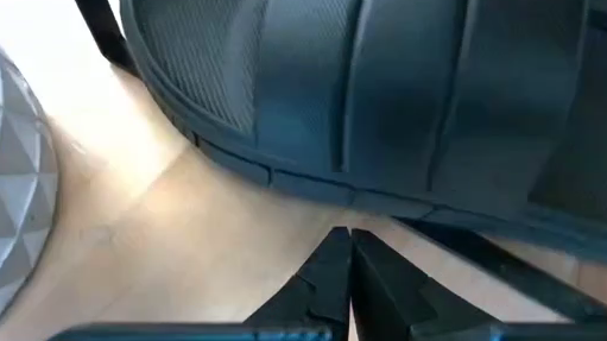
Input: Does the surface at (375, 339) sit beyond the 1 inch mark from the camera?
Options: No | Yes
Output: Yes
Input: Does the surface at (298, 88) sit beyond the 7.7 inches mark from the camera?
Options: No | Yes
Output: No
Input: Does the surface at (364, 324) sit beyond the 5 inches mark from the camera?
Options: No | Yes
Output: No
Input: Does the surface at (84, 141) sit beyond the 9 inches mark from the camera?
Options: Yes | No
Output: No
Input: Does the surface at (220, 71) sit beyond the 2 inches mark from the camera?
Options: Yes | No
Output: Yes
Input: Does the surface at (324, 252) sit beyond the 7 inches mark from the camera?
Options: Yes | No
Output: No
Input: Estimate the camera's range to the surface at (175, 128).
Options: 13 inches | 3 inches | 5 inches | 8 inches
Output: 5 inches
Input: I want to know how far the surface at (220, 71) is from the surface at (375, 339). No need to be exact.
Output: 3 inches.
